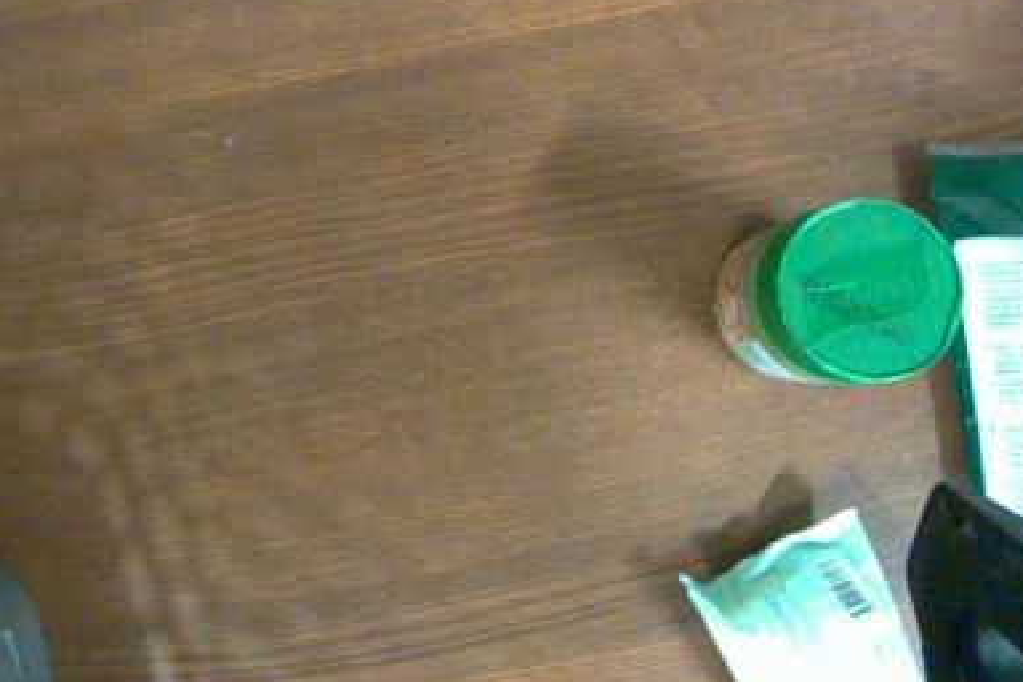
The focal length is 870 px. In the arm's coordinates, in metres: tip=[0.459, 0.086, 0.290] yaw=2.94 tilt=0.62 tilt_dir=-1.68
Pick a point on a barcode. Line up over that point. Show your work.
Barcode: at (835, 574)
Where the gripper would land: (465, 435)
Gap right in the image ≈ 0.149 m
Gap up in the image ≈ -0.052 m
Image right, in the arm's axes = (cos(yaw), sin(yaw)) = (cos(2.94), sin(2.94)) = (-0.980, 0.200)
Image up, in the arm's axes = (-sin(yaw), cos(yaw)) = (-0.200, -0.980)
Move = gap right × image right + gap up × image up = 0.149 × (-0.980, 0.200) + (-0.052) × (-0.200, -0.980) = (-0.136, 0.081) m
New position = tip + move = (0.459, 0.086) + (-0.136, 0.081) = (0.323, 0.167) m
Distance to move = √((-0.136)² + 0.081²) = 0.158 m
Lined up before moving (within 0.02 m)? 0.158 ≥ 0.02, so no
